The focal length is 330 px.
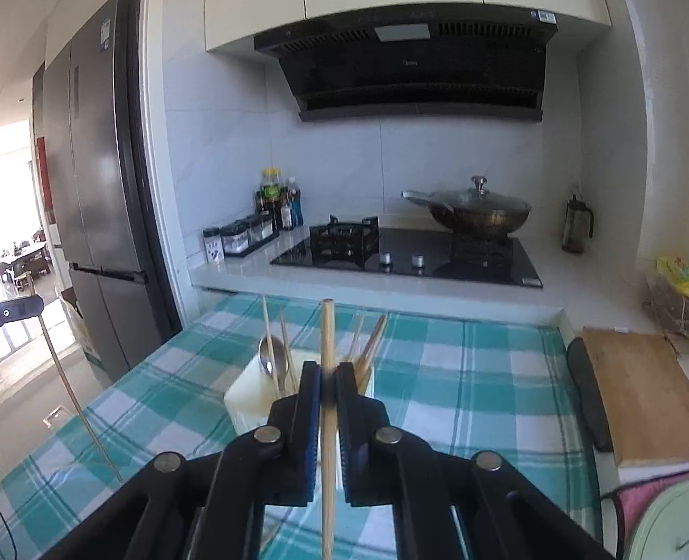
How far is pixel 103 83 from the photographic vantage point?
2.305ft

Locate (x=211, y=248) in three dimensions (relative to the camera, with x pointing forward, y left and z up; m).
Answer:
(0.939, 0.409, 0.100)

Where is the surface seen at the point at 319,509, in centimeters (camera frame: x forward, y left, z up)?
(32.0, 2.6, -27.6)

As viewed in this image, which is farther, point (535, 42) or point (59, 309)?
point (59, 309)

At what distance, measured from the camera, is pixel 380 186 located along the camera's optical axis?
121.4 centimetres

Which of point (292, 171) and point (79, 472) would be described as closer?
point (79, 472)

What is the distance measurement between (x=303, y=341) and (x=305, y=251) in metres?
0.404

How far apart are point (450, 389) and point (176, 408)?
0.469 meters

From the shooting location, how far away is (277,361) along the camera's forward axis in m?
0.420

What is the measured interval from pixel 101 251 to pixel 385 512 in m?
1.283

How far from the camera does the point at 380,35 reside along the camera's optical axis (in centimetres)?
75.8

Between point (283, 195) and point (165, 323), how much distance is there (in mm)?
658

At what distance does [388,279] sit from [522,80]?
0.766 m

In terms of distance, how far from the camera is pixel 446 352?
59.7 centimetres

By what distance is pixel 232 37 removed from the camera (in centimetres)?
77.4

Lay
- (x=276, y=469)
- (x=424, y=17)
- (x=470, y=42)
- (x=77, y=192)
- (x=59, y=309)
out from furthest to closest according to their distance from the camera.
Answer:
(x=59, y=309) → (x=77, y=192) → (x=470, y=42) → (x=424, y=17) → (x=276, y=469)

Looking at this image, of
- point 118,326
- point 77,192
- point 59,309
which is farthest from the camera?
point 59,309

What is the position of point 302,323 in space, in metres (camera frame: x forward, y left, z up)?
(0.725, 0.095, -0.097)

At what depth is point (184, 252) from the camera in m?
0.898

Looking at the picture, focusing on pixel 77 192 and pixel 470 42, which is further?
pixel 77 192

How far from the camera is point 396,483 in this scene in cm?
6.0

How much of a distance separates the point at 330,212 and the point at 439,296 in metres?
0.755

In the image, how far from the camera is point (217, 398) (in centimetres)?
50.6
